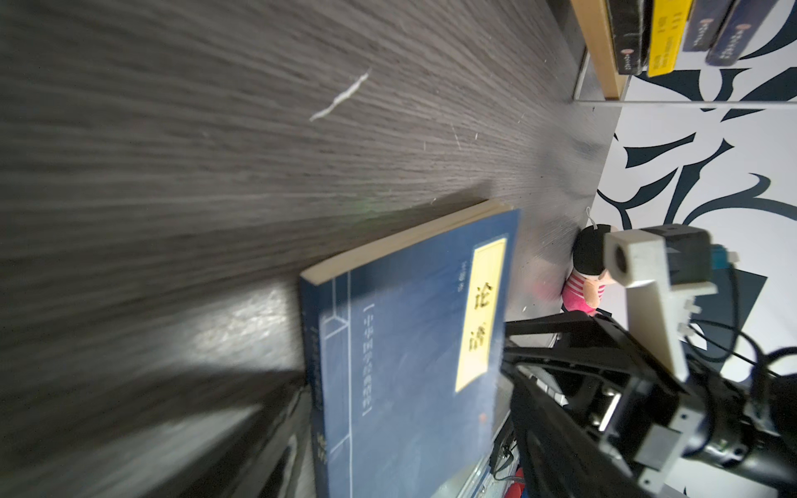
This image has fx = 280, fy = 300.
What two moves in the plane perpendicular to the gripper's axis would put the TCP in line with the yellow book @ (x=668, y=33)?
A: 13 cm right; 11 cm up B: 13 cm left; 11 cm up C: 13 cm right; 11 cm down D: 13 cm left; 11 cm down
A: 13 cm right; 11 cm up
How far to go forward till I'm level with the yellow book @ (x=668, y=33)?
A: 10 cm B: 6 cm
A: 10 cm
